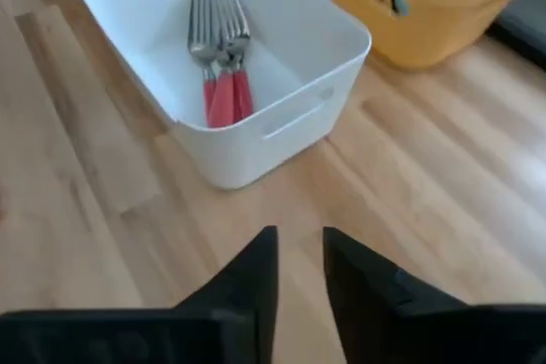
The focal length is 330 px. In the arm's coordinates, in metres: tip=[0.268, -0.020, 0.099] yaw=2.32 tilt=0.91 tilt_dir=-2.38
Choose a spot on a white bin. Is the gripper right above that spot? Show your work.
White bin: pixel (308, 50)
Spot straight below the gripper: (292, 307)
Gap right in the picture ≈ 0.018 m
Gap up in the picture ≈ 0.195 m
Picture right, in the arm's axes = (cos(yaw), sin(yaw)) = (cos(2.32), sin(2.32)) = (-0.681, 0.732)
Picture up, in the arm's axes = (-sin(yaw), cos(yaw)) = (-0.732, -0.681)
Move = gap right · picture right + gap up · picture up = 0.018 · (-0.681, 0.732) + 0.195 · (-0.732, -0.681) = (-0.155, -0.120) m
Target = tip + move = (0.268, -0.020) + (-0.155, -0.120) = (0.113, -0.140) m
Length of the move = √((-0.155)² + (-0.120)²) = 0.196 m
Lined up (within 0.02 m)? 0.196 ≥ 0.02, so no
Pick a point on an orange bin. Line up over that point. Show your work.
Orange bin: pixel (419, 36)
Spot straight below the gripper: (292, 307)
Gap right in the picture ≈ 0.111 m
Gap up in the picture ≈ 0.208 m
Picture right, in the arm's axes = (cos(yaw), sin(yaw)) = (cos(2.32), sin(2.32)) = (-0.681, 0.732)
Picture up, in the arm's axes = (-sin(yaw), cos(yaw)) = (-0.732, -0.681)
Move = gap right · picture right + gap up · picture up = 0.111 · (-0.681, 0.732) + 0.208 · (-0.732, -0.681) = (-0.228, -0.060) m
Target = tip + move = (0.268, -0.020) + (-0.228, -0.060) = (0.040, -0.080) m
Length of the move = √((-0.228)² + (-0.060)²) = 0.236 m
Lined up already (within 0.02 m)? 0.236 ≥ 0.02, so no
